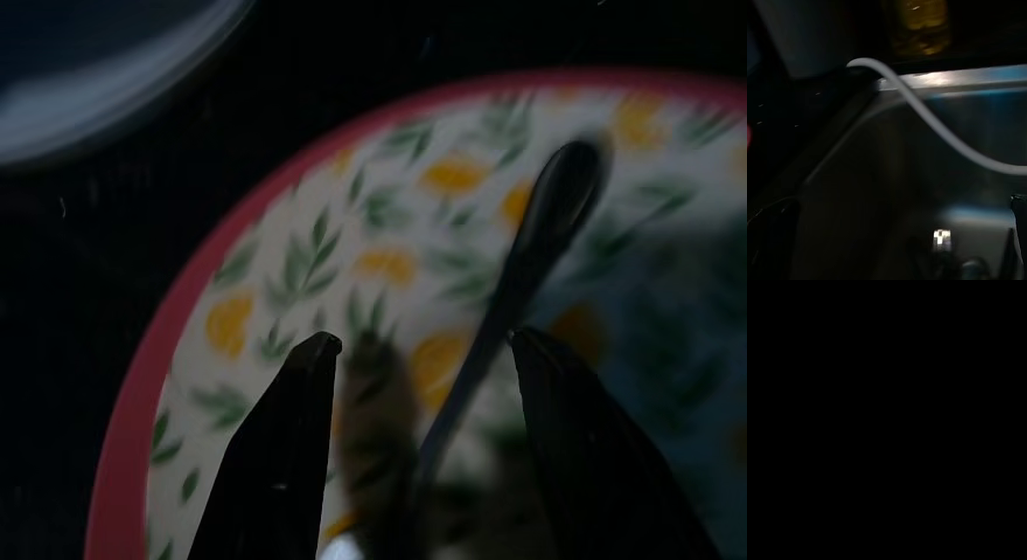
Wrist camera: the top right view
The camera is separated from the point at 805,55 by 17.8 in.
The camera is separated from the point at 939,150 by 16.3 in.
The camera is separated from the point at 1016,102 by 14.4 in.
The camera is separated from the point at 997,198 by 16.9 in.
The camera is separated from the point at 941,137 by 15.3 in.
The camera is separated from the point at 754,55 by 21.7 in.
